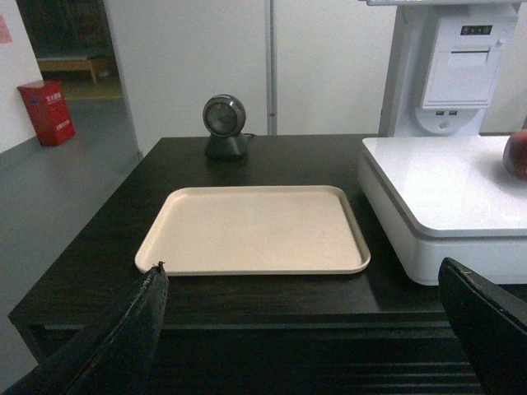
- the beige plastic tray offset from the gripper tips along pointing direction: 335 mm
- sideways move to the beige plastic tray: 70 mm left
